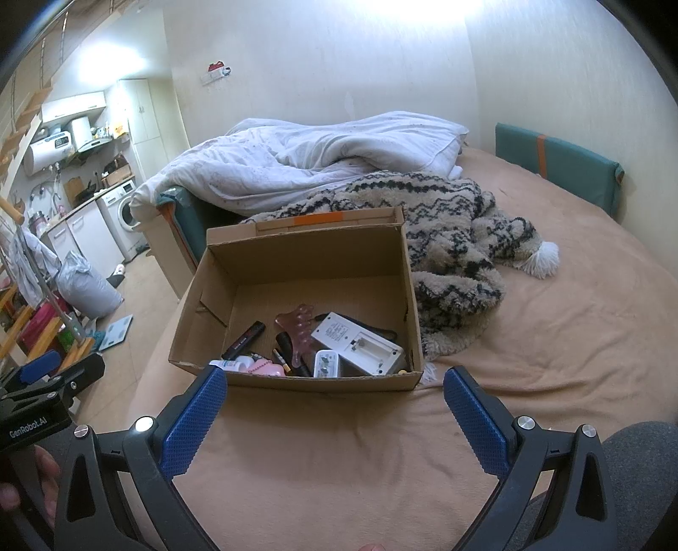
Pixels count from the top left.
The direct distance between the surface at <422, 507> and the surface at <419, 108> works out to 77 in.
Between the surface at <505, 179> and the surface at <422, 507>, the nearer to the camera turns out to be the surface at <422, 507>.
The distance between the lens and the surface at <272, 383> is 10 in.
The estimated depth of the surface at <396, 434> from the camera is 10 in.
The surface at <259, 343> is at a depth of 14 in.
